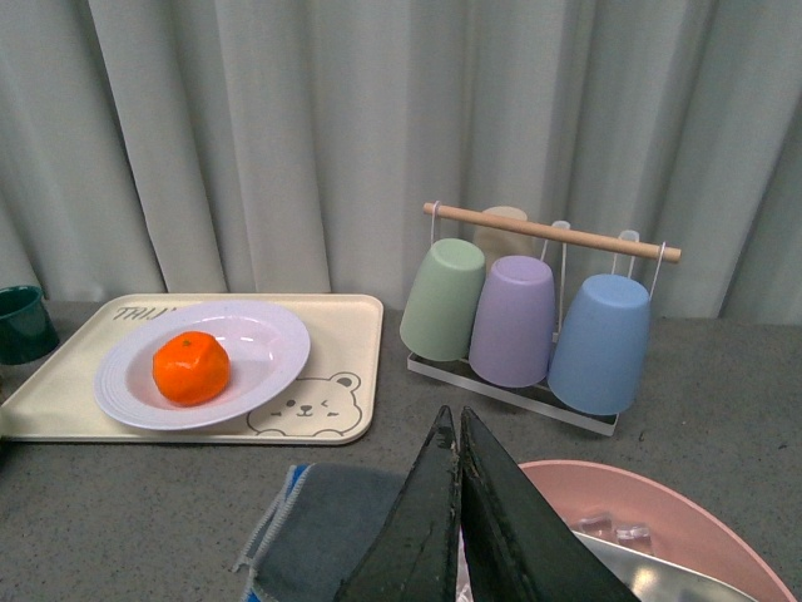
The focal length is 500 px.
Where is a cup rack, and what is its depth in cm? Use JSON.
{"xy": [535, 398], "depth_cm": 51.2}
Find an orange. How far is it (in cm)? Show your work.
Pixel: (193, 364)
Endpoints: (159, 388), (223, 349)
Span in the image = sqrt((223 - 159)^2 + (388 - 349)^2) = 75 px
True span: about 7.1 cm
Depth = focal length * true span / span in the image = 500 * 7.1 / 75 = 47.3 cm
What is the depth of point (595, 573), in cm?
6.1
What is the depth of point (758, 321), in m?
0.676
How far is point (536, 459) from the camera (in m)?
0.463
